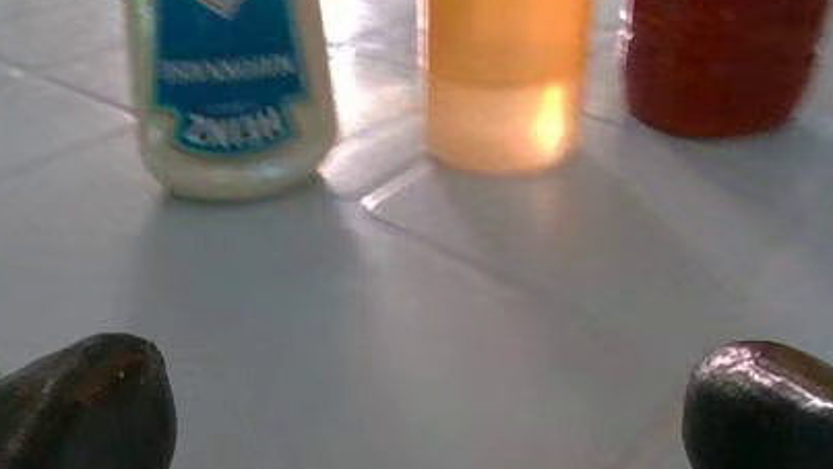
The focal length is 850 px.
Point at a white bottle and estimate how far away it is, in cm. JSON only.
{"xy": [232, 75], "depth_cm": 24.2}
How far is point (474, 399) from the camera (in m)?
0.182
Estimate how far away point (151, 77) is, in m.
0.243
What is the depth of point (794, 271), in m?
0.222
